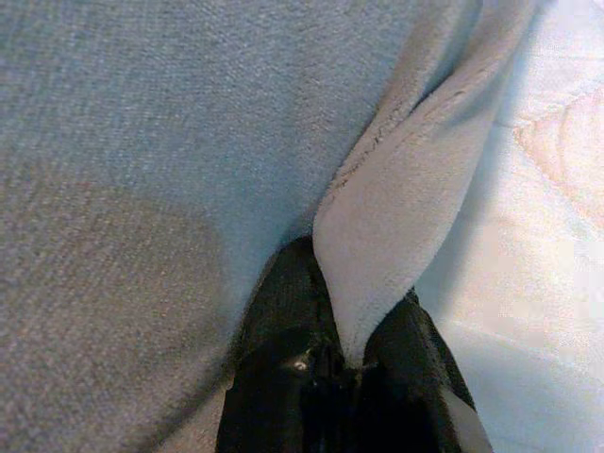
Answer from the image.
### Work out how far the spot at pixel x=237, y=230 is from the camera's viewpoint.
7.1 centimetres

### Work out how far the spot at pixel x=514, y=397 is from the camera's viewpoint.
9.5 centimetres

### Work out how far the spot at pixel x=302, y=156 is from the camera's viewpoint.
7.3 centimetres

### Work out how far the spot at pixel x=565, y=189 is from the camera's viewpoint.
10.8 centimetres

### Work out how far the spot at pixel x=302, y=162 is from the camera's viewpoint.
7.4 centimetres

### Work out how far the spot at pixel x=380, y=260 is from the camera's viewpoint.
6.7 centimetres

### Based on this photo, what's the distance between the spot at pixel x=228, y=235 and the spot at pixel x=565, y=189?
9.6 centimetres

